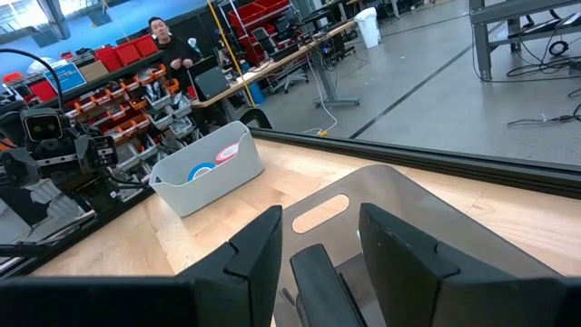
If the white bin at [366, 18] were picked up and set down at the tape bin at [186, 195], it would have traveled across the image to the left.
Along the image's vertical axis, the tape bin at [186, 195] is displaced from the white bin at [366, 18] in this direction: down.
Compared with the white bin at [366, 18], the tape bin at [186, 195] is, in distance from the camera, closer.
